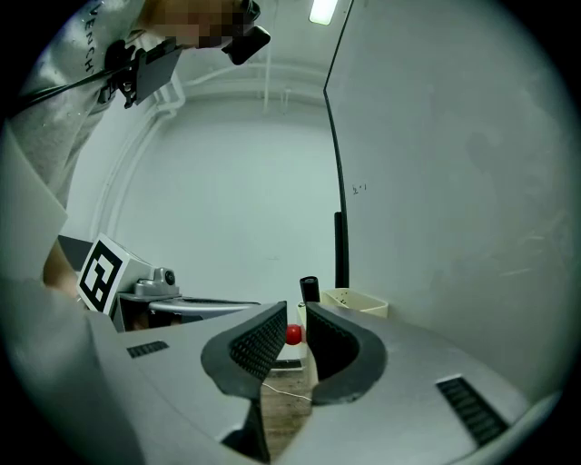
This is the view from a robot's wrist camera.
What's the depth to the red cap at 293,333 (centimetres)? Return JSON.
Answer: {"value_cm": 16.5}
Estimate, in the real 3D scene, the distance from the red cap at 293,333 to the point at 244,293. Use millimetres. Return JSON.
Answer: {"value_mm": 1128}
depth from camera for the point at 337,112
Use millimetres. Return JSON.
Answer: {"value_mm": 324}
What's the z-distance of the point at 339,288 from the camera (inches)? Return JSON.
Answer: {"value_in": 9.9}
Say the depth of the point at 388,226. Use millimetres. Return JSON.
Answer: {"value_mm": 166}
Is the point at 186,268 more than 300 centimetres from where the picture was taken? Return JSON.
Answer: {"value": false}
